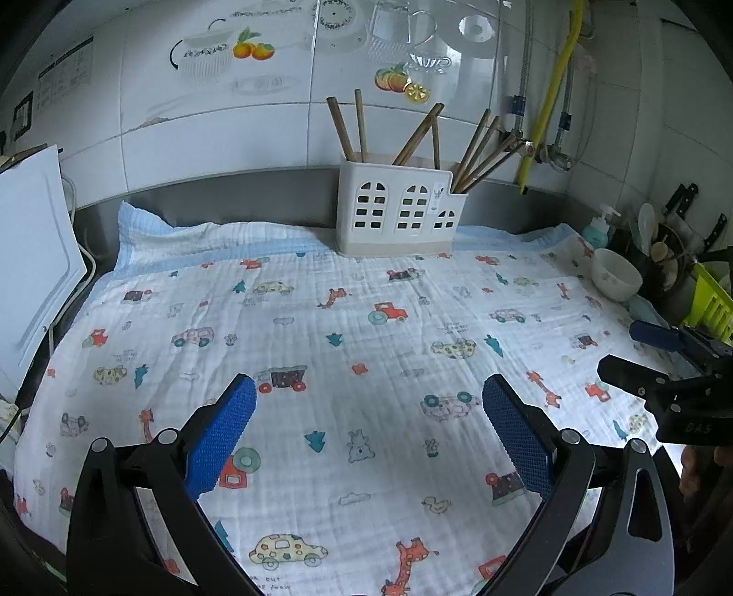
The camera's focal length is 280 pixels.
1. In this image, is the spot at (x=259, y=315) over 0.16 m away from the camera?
yes
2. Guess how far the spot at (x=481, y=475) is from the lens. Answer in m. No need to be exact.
0.18 m
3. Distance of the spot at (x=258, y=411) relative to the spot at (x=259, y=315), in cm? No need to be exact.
12 cm
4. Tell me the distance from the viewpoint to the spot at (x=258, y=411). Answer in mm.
206 mm
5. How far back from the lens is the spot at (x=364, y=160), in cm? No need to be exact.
37 cm
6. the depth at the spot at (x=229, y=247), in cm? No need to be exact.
39 cm
